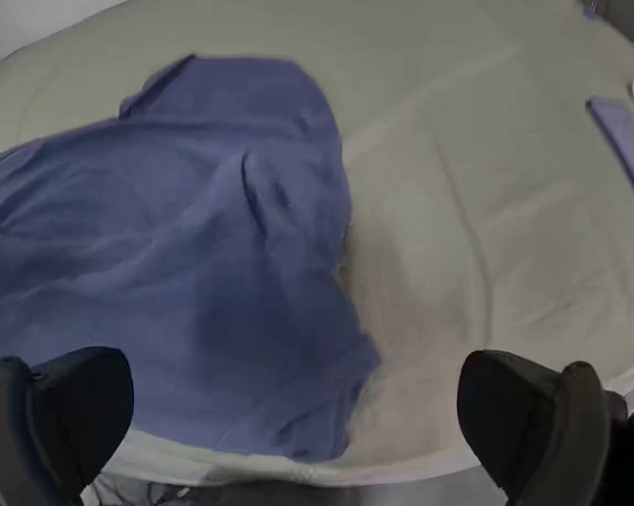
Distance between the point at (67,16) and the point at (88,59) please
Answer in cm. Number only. 79.0
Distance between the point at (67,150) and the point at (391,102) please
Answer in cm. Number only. 34.6
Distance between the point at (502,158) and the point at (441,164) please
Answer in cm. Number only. 5.9
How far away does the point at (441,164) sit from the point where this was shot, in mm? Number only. 228
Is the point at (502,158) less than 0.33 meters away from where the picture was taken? Yes
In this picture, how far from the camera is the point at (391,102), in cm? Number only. 26.1
